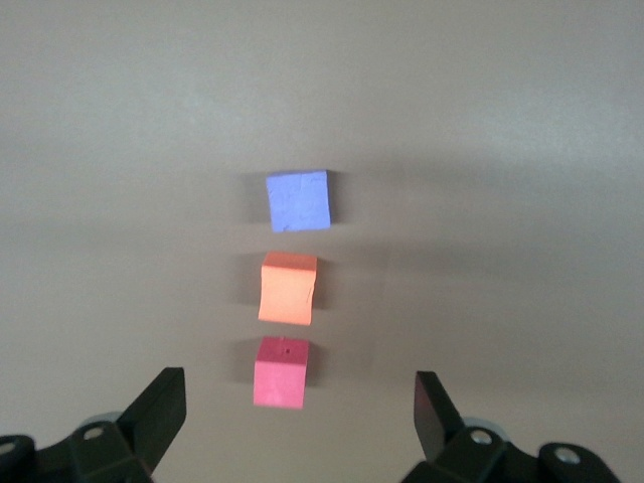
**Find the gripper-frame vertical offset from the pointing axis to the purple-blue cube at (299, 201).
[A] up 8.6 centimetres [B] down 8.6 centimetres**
[A] up 8.6 centimetres

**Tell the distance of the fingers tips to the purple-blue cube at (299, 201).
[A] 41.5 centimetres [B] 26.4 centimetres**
[B] 26.4 centimetres

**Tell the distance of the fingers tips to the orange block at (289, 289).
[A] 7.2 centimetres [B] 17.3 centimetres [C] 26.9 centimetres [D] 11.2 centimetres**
[C] 26.9 centimetres

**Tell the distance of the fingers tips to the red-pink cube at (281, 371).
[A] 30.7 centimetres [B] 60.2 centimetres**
[A] 30.7 centimetres

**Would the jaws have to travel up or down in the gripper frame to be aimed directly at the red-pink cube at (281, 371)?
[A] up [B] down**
[B] down

